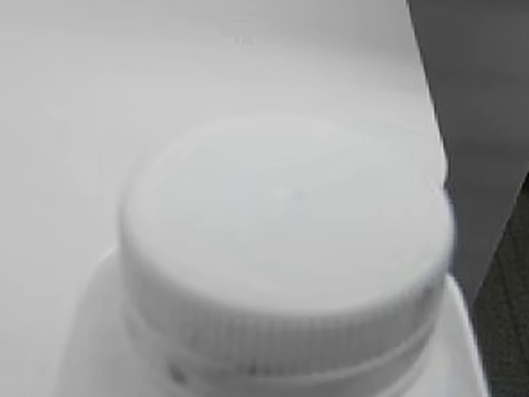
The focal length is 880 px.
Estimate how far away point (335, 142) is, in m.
0.110
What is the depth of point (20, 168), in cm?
28.9
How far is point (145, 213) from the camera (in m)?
0.098
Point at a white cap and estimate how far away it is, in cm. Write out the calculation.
Position in the image: (288, 240)
Edge pixels: (120, 233), (439, 304)
Size in pixels = sqrt((439 - 120)^2 + (304 - 233)^2) = 327 px
Physical size: about 3.7 cm
Distance from the camera = focal length * physical size / size in pixels = 880 * 3.7 / 327 = 10.0 cm
